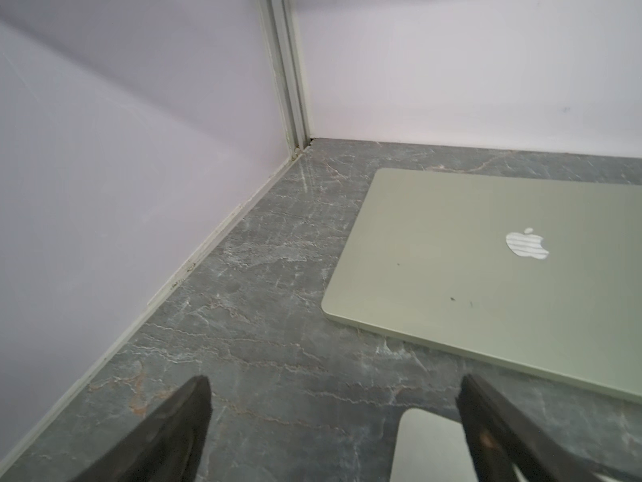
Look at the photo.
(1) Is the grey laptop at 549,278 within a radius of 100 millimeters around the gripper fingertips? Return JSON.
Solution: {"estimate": false}
